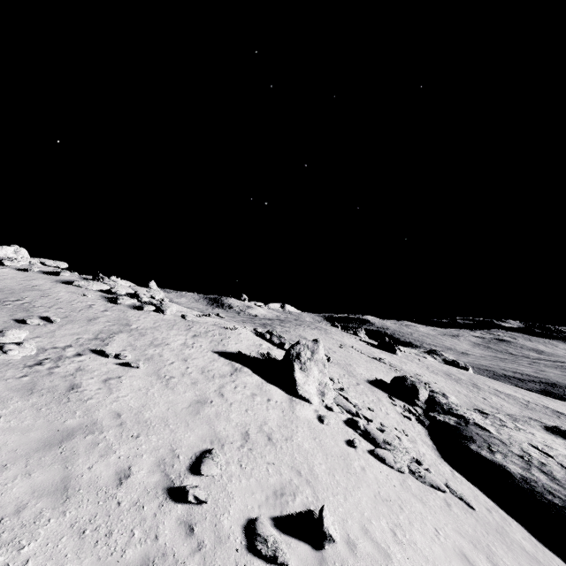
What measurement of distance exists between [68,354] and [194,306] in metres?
69.5

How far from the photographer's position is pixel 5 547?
4734 millimetres

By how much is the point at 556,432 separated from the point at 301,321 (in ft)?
174

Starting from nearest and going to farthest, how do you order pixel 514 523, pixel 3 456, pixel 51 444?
pixel 3 456, pixel 51 444, pixel 514 523

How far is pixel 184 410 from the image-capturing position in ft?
33.2

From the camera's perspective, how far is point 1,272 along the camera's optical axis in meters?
16.9

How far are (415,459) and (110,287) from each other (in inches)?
828

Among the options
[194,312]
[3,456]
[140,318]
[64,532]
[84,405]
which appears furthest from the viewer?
[194,312]

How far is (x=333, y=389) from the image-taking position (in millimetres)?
17656

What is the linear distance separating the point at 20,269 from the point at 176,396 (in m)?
16.1

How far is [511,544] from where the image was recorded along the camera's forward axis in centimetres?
1041

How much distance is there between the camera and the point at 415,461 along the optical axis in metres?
13.6

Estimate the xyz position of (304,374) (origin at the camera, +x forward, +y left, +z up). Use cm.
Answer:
(1602, -123, -518)

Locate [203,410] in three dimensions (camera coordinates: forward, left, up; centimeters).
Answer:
(1047, 293, -473)

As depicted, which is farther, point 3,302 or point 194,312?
point 194,312

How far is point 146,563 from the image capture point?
5176mm

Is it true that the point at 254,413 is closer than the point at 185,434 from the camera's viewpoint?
No

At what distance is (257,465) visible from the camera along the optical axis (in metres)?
8.80

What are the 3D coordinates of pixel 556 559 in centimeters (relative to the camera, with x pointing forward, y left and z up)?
(1070, -1035, -1045)

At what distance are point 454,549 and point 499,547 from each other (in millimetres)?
2708

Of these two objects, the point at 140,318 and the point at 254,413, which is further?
the point at 140,318

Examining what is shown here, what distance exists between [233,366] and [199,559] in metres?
9.63

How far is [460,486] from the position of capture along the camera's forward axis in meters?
13.4
